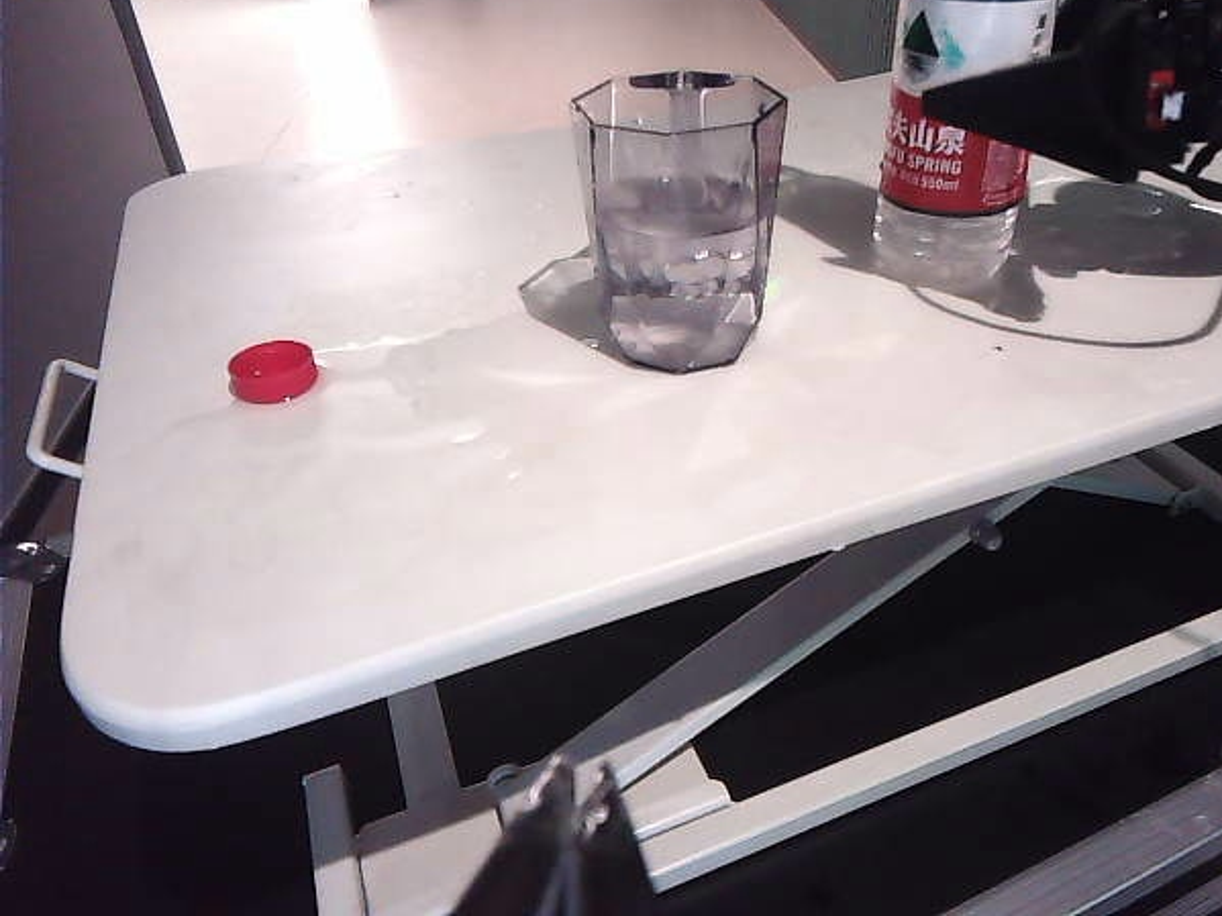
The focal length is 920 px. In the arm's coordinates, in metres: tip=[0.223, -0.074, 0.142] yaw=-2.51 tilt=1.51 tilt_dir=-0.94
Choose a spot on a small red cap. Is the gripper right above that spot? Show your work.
Small red cap: at (272, 370)
Where the gripper would land: below the image
Offset right in the image ≈ -0.162 m
Offset up in the image ≈ 0.272 m
Image right, in the arm's axes = (cos(yaw), sin(yaw)) = (cos(-2.51), sin(-2.51)) = (-0.807, -0.590)
Image up, in the arm's axes = (-sin(yaw), cos(yaw)) = (0.590, -0.807)
Move = offset right × image right + offset up × image up = -0.162 × (-0.807, -0.590) + 0.272 × (0.590, -0.807) = (0.291, -0.124) m
New position = tip + move = (0.223, -0.074) + (0.291, -0.124) = (0.514, -0.198) m
Distance to move = √(0.291² + (-0.124)²) = 0.316 m
Lined up (within 0.02 m)? 0.316 ≥ 0.02, so no
